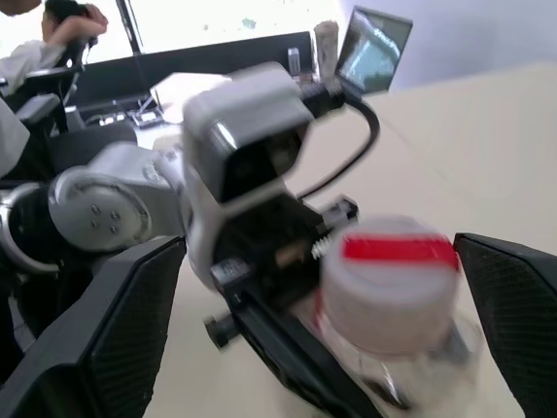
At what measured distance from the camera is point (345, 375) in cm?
11.9

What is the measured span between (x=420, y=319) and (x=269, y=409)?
0.198 meters

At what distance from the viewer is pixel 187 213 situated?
198mm

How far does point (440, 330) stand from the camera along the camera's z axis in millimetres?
105

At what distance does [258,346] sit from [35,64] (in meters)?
1.525

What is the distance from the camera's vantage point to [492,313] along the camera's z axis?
0.086 metres

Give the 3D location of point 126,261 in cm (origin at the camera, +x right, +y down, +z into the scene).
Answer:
(-3.1, 1.1, 7.8)

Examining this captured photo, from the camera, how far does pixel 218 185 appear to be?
144 mm

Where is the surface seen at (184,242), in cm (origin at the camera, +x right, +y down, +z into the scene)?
(-2.5, 0.9, 10.2)

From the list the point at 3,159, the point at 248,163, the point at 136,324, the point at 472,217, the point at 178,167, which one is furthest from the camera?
the point at 3,159

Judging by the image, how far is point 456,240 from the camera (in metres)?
0.106

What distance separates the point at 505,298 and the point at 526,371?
1.4cm

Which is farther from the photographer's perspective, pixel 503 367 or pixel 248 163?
pixel 248 163

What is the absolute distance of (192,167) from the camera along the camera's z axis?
15.5 cm

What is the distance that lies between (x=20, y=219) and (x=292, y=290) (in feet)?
0.708

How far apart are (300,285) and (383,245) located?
5.6 cm

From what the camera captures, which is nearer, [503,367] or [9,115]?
[503,367]

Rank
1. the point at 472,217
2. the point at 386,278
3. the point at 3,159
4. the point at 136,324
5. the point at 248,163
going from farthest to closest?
the point at 3,159 → the point at 472,217 → the point at 248,163 → the point at 386,278 → the point at 136,324

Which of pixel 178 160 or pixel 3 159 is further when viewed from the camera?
pixel 3 159

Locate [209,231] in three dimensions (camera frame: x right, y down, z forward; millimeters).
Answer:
(-31, 10, 173)

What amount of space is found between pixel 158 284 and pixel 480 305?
0.246ft

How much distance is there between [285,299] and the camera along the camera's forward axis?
15.3 centimetres

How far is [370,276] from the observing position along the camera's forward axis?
0.106 metres
